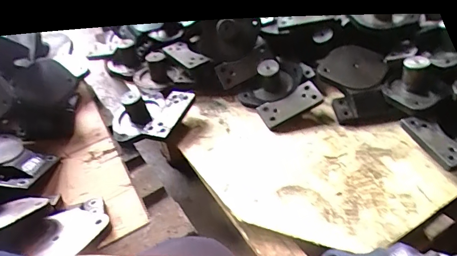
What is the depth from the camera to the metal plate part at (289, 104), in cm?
80.9
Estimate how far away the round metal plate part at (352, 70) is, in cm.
82.8
